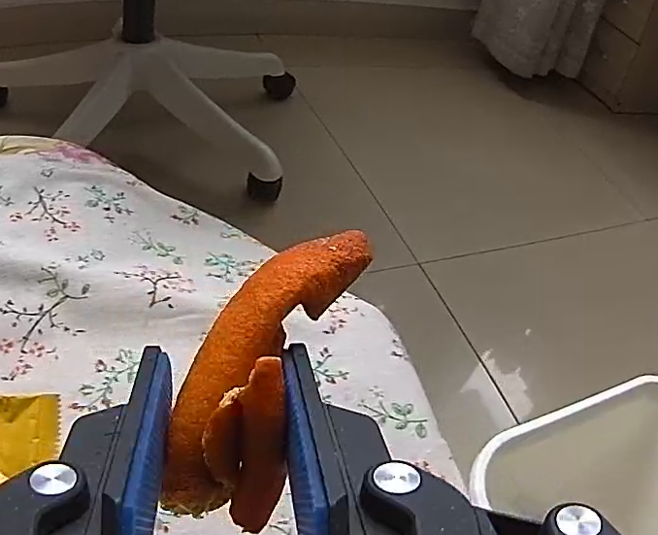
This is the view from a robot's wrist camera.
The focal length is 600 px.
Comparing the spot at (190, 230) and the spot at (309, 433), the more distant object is the spot at (190, 230).
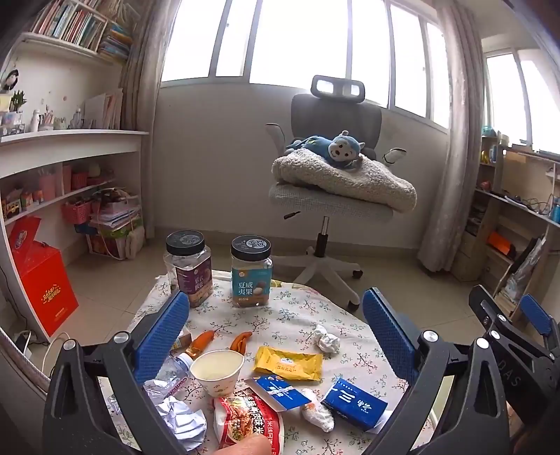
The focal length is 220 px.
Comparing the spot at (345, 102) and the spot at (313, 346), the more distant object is the spot at (345, 102).
